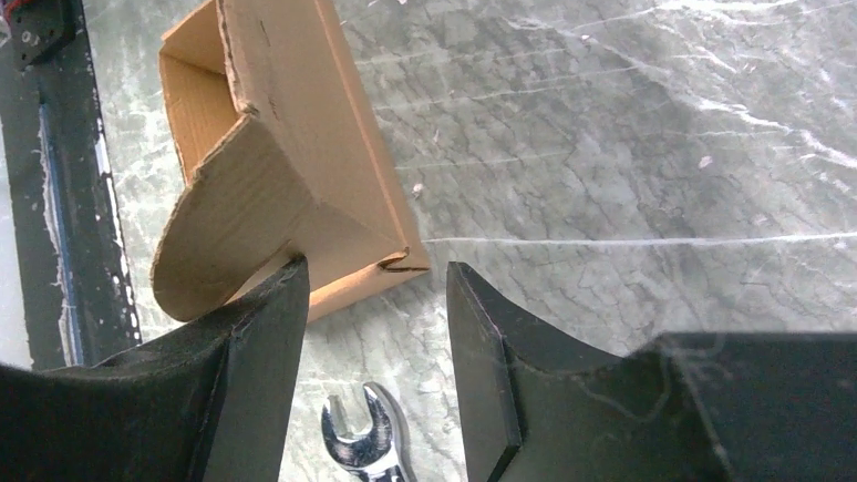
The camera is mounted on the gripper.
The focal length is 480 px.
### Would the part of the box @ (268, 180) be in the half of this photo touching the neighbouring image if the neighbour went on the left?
yes

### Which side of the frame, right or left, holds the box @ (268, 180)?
left

